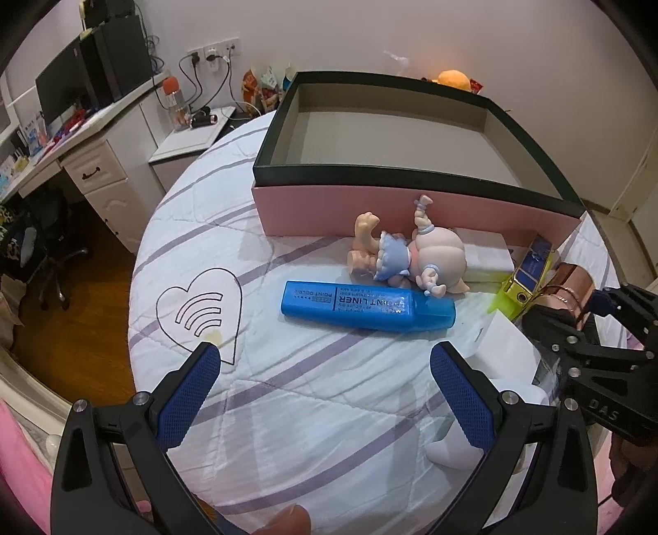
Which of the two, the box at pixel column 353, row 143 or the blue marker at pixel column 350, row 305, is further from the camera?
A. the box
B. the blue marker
A
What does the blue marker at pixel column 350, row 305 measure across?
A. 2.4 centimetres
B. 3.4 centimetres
A
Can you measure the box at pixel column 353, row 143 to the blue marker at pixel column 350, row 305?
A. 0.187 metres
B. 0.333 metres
A
